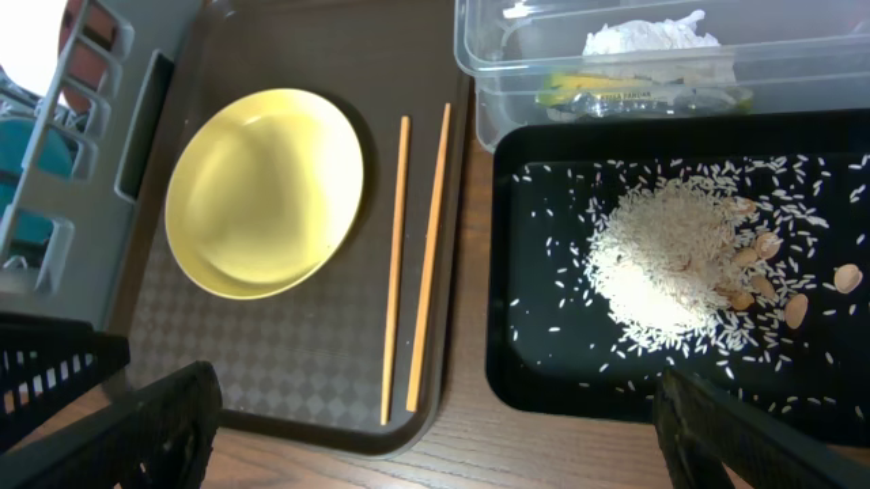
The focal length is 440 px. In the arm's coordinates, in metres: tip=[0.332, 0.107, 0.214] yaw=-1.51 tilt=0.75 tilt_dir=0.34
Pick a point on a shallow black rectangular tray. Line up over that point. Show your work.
Shallow black rectangular tray: at (541, 364)
Going straight down, the gripper lands at: (511, 384)
Gap right in the picture ≈ 0.020 m
Gap up in the picture ≈ 0.013 m
Picture right, in the arm's axes = (cos(yaw), sin(yaw)) = (cos(-1.51), sin(-1.51)) = (0.061, -0.998)
Picture up, in the arm's axes = (-sin(yaw), cos(yaw)) = (0.998, 0.061)
Move = gap right × picture right + gap up × picture up = 0.020 × (0.061, -0.998) + 0.013 × (0.998, 0.061) = (0.014, -0.019) m
Target = tip + move = (0.332, 0.107) + (0.014, -0.019) = (0.346, 0.088) m
Distance to move = √(0.014² + (-0.019)²) = 0.024 m
Lined up before moving (within 0.02 m)? 0.024 ≥ 0.02, so no
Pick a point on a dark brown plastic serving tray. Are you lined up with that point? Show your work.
Dark brown plastic serving tray: at (291, 345)
Going straight down, the gripper lands at: (511, 384)
Gap right in the picture ≈ -0.170 m
Gap up in the picture ≈ 0.026 m
Picture right, in the arm's axes = (cos(yaw), sin(yaw)) = (cos(-1.51), sin(-1.51)) = (0.061, -0.998)
Picture up, in the arm's axes = (-sin(yaw), cos(yaw)) = (0.998, 0.061)
Move = gap right × picture right + gap up × picture up = -0.170 × (0.061, -0.998) + 0.026 × (0.998, 0.061) = (0.016, 0.171) m
Target = tip + move = (0.332, 0.107) + (0.016, 0.171) = (0.348, 0.278) m
Distance to move = √(0.016² + 0.171²) = 0.172 m
Lined up (within 0.02 m)? 0.172 ≥ 0.02, so no
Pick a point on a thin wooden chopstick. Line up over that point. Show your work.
Thin wooden chopstick: at (422, 328)
Going straight down, the gripper lands at: (511, 384)
Gap right in the picture ≈ -0.062 m
Gap up in the picture ≈ 0.038 m
Picture right, in the arm's axes = (cos(yaw), sin(yaw)) = (cos(-1.51), sin(-1.51)) = (0.061, -0.998)
Picture up, in the arm's axes = (-sin(yaw), cos(yaw)) = (0.998, 0.061)
Move = gap right × picture right + gap up × picture up = -0.062 × (0.061, -0.998) + 0.038 × (0.998, 0.061) = (0.034, 0.064) m
Target = tip + move = (0.332, 0.107) + (0.034, 0.064) = (0.366, 0.171) m
Distance to move = √(0.034² + 0.064²) = 0.072 m
Lined up before moving (within 0.02 m)? 0.072 ≥ 0.02, so no
